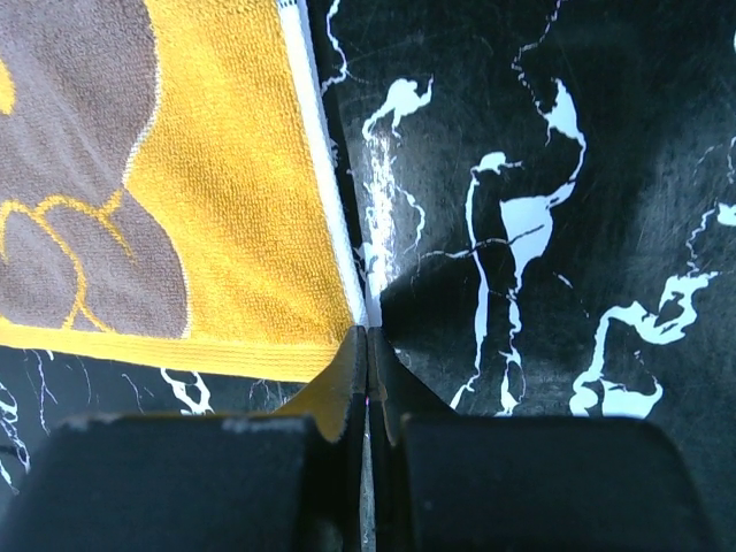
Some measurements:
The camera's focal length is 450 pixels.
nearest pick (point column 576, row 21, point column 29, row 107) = point column 576, row 21
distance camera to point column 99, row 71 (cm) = 14
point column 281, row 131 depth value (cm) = 13
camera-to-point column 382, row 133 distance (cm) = 13
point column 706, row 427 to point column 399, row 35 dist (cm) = 14
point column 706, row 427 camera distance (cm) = 13
